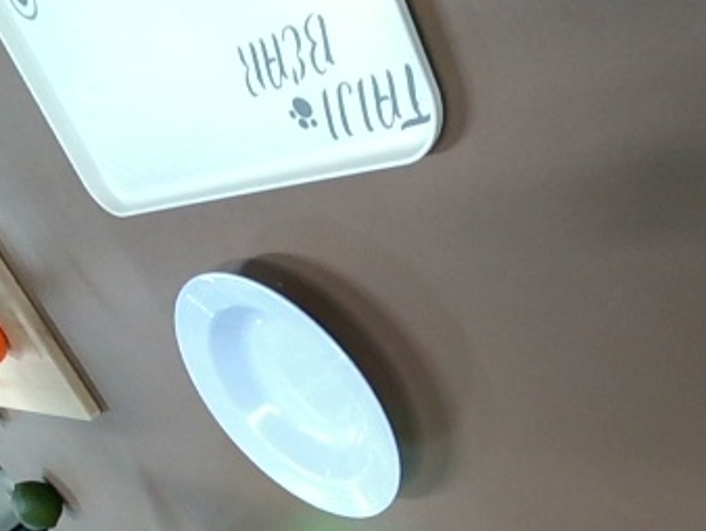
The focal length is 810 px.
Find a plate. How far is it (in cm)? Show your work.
Location: (289, 398)
Edges: (181, 288), (391, 498)
Apparent size = sqrt((391 - 181)^2 + (498 - 288)^2) = 297 px
True size: about 21.9 cm
Distance from the camera = focal length * true size / apparent size = 810 * 21.9 / 297 = 59.7 cm
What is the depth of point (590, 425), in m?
0.465
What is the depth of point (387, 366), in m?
0.556
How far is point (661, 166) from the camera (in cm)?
35.1
